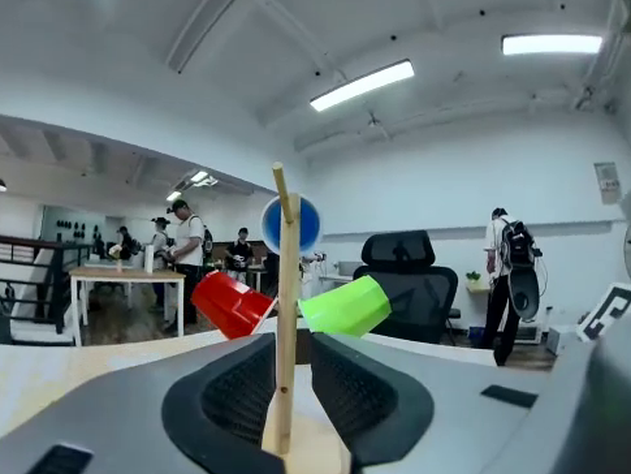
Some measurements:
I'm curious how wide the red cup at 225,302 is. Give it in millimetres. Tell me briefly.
About 53 millimeters, judging by the image.
